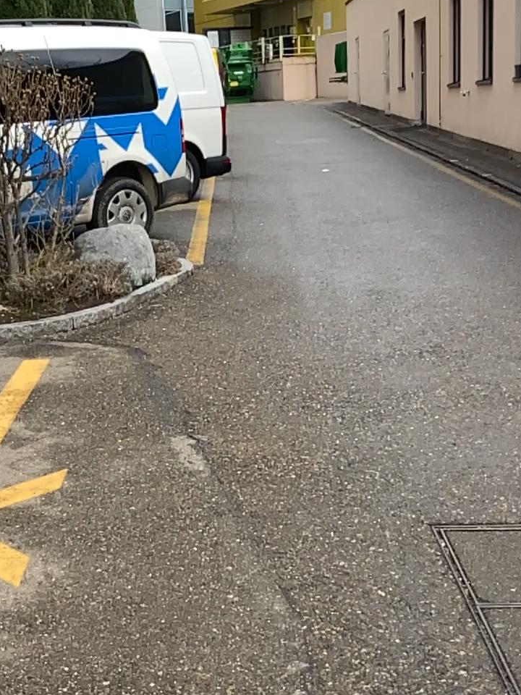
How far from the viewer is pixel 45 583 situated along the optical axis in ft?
11.4

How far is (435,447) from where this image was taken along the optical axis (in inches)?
184

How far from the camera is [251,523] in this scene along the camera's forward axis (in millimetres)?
3948

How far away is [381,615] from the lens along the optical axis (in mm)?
3291

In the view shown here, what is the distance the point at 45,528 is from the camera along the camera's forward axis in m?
3.89

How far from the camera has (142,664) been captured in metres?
3.01

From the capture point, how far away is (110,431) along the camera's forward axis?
16.2 feet

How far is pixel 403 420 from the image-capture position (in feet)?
16.5
